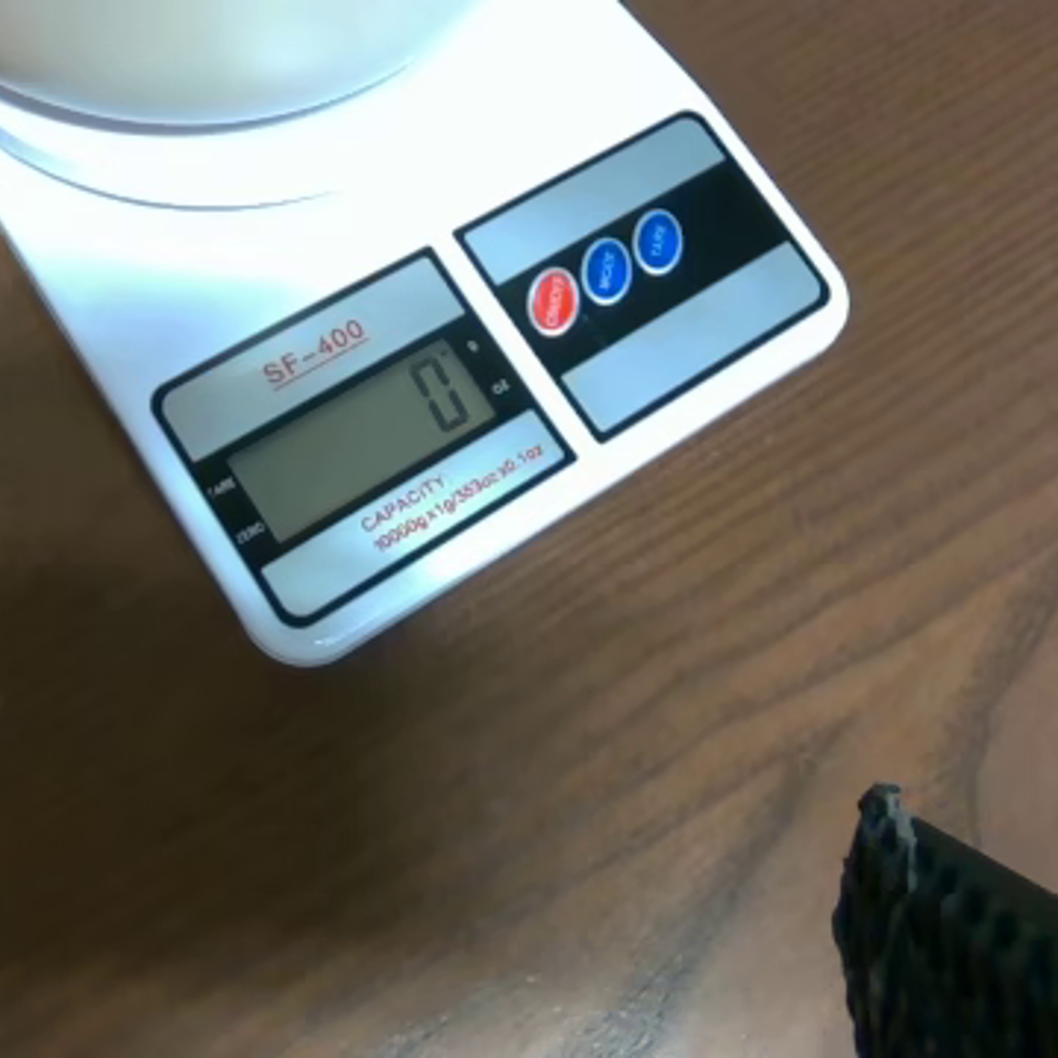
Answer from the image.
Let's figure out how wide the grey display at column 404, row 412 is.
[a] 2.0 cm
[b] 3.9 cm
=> a
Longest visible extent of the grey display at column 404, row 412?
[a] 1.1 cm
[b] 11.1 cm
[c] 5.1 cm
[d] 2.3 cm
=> c
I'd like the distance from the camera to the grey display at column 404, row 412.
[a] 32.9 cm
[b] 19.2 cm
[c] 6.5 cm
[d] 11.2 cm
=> b
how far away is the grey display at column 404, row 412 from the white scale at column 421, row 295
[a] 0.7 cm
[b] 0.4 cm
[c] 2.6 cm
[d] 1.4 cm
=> c
